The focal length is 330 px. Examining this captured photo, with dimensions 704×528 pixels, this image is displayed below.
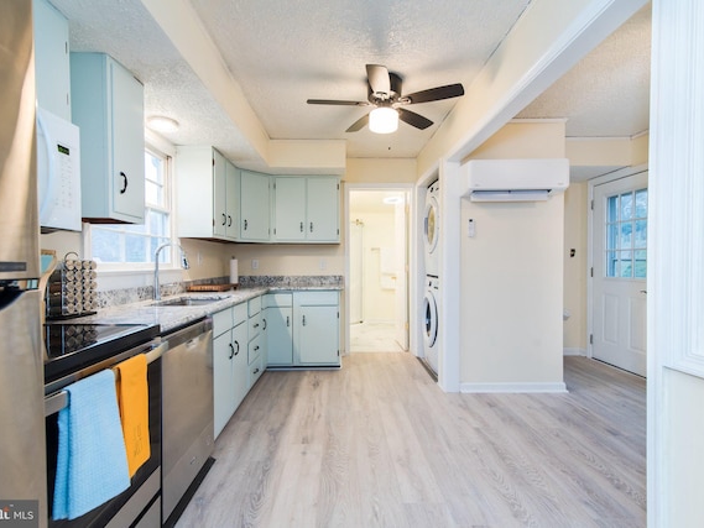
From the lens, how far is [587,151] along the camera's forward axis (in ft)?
11.8

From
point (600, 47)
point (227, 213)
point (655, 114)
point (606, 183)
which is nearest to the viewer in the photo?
point (655, 114)

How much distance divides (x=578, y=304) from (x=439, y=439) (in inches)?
117

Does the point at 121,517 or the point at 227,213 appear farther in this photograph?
the point at 227,213

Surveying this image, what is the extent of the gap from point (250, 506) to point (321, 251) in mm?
2826

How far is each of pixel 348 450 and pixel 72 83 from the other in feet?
7.92

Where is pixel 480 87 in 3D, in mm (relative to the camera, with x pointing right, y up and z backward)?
(886, 1218, -2309)

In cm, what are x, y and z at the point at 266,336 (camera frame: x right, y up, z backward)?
(-89, -76, -348)

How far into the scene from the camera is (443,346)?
2.99 meters

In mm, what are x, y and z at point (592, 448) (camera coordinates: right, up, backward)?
(1489, -1143, -2086)

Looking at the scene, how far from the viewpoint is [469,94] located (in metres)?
2.50

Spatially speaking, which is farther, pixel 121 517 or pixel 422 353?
pixel 422 353

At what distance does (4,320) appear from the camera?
66 centimetres

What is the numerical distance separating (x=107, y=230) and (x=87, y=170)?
59cm

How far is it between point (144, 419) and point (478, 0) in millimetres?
2349

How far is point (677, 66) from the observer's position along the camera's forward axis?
0.95 m

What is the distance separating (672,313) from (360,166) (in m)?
3.53

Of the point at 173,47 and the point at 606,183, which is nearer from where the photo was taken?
the point at 173,47

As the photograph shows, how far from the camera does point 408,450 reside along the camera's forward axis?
6.72 feet

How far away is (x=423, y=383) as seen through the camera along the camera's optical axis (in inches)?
125

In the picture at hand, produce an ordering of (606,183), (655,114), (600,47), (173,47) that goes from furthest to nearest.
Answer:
(606,183)
(600,47)
(173,47)
(655,114)

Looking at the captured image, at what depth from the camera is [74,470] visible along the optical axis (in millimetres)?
853

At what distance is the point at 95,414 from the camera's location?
0.92 meters
